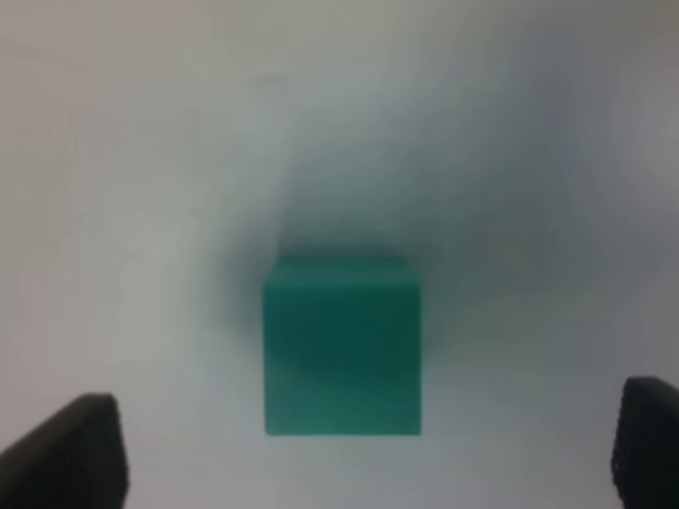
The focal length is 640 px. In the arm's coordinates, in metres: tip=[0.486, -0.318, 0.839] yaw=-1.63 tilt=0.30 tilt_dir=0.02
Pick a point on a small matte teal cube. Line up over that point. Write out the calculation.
Small matte teal cube: pixel (342, 351)
Where the gripper would land: (350, 370)
Error right in the picture ≈ -0.002 m
Error up in the picture ≈ 0.005 m
Picture right, in the arm's axes = (cos(yaw), sin(yaw)) = (cos(-1.63), sin(-1.63)) = (-0.059, -0.998)
Picture up, in the arm's axes = (-sin(yaw), cos(yaw)) = (0.998, -0.059)
Move = error right × picture right + error up × picture up = -0.002 × (-0.059, -0.998) + 0.005 × (0.998, -0.059) = (0.005, 0.002) m
Goal = tip + move = (0.486, -0.318) + (0.005, 0.002) = (0.491, -0.316) m
Length of the move = √(0.005² + 0.002²) = 0.005 m
Lined up before moving (within 0.02 m)? 0.005 < 0.02, so yes
